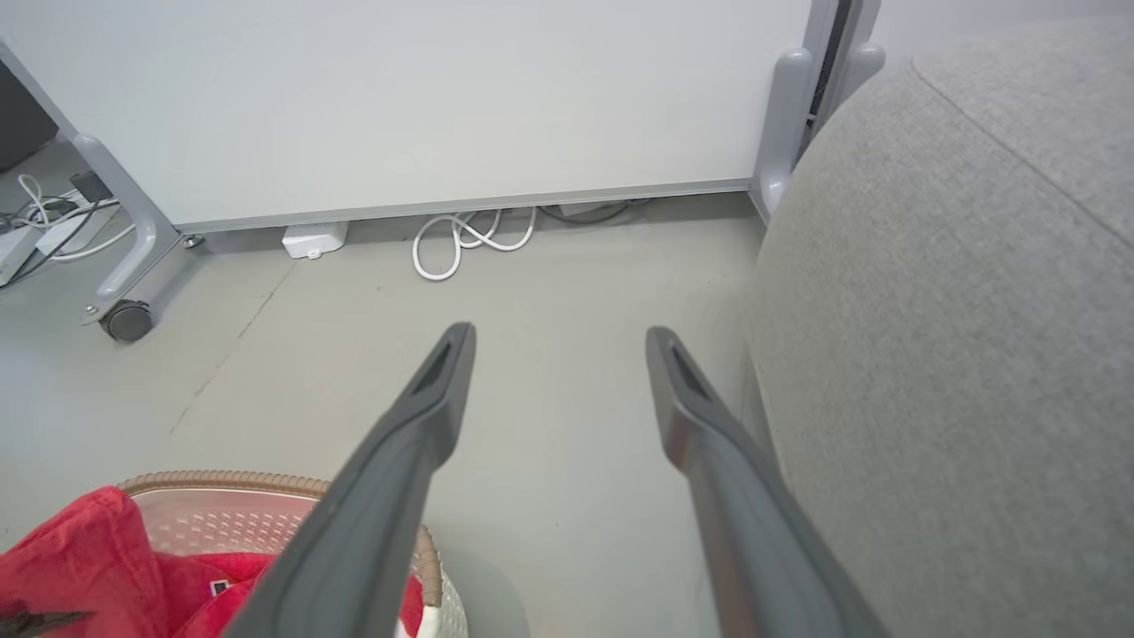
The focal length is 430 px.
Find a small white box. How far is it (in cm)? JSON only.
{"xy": [313, 240], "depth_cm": 71.9}
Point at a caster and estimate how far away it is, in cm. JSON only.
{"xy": [128, 322], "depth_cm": 62.4}
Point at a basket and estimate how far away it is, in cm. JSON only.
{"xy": [214, 512], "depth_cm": 30.9}
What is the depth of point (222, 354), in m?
0.597
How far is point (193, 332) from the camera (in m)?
0.634
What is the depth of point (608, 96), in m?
0.525
